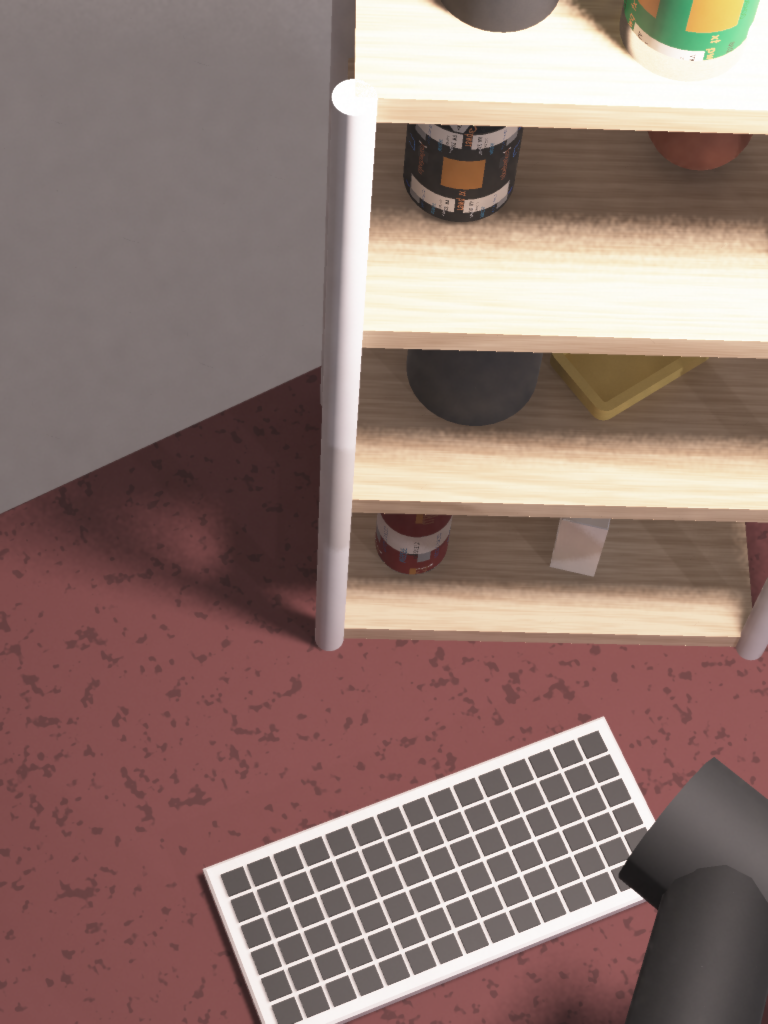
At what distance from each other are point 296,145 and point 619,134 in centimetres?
144.8

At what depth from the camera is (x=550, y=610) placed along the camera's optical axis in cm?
148.5

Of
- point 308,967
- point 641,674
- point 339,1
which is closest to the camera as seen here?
point 339,1

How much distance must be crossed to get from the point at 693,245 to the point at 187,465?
52.0 cm

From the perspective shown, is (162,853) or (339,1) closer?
(339,1)

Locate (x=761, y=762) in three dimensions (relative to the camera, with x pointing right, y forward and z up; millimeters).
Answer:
(267, 1458, -177)

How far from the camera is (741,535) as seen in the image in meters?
1.520

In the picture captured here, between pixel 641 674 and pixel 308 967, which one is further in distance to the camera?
pixel 641 674

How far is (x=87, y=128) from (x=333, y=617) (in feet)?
4.366

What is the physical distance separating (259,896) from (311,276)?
1.248 metres

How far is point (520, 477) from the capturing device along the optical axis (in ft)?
4.292

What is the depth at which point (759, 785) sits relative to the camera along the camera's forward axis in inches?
57.07

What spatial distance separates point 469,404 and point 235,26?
4.947 feet

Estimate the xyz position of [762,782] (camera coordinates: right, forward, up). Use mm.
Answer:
(266, 1451, -190)

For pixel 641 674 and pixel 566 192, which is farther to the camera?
pixel 641 674

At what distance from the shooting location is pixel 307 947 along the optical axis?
1.369 m

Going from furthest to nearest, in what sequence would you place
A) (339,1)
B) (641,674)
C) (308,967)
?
1. (641,674)
2. (308,967)
3. (339,1)

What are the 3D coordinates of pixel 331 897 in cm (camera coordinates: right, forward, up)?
(-3.5, 138.2, -25.9)

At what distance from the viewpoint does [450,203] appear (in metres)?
1.133

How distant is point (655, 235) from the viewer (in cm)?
115.7

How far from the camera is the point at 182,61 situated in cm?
264.7

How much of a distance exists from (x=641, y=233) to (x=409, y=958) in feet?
1.686

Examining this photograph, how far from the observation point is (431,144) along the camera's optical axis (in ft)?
3.597
